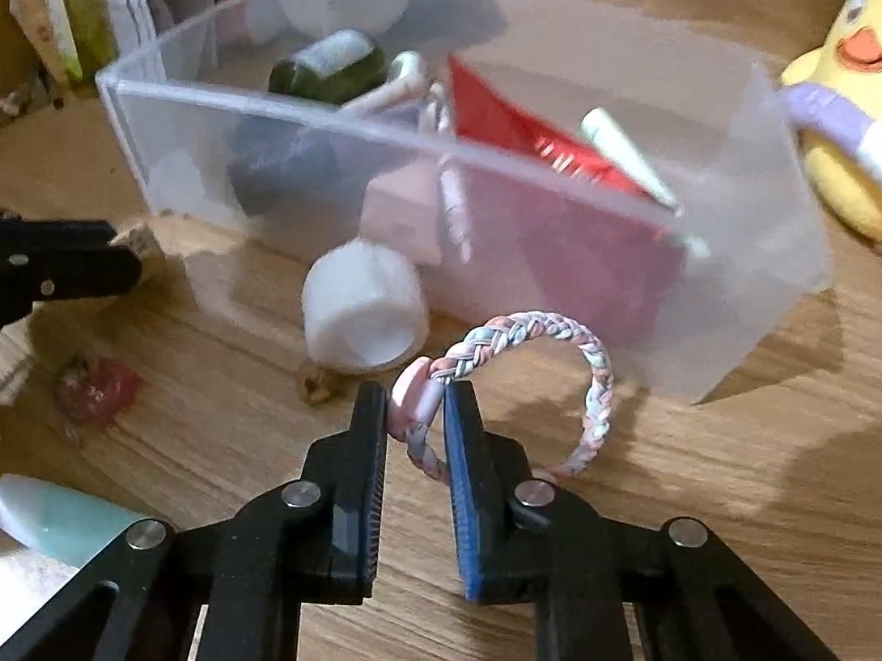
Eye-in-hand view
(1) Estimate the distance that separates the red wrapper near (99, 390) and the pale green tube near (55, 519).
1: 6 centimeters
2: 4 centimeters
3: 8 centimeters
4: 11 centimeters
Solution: 1
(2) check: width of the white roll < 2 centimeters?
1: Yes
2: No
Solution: 2
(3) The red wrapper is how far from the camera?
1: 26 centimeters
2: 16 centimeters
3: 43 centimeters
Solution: 2
